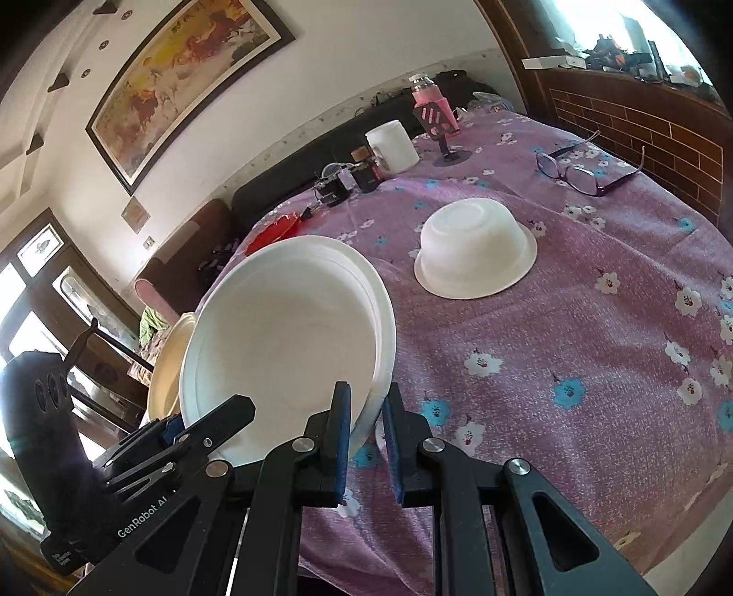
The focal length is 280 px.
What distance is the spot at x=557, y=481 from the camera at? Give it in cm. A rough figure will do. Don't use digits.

ten centimetres

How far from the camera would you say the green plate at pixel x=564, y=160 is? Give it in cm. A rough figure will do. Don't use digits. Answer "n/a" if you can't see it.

n/a

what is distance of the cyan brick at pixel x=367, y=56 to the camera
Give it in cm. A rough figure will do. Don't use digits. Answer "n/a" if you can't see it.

n/a

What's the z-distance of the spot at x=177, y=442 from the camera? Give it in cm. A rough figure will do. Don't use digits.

eleven centimetres

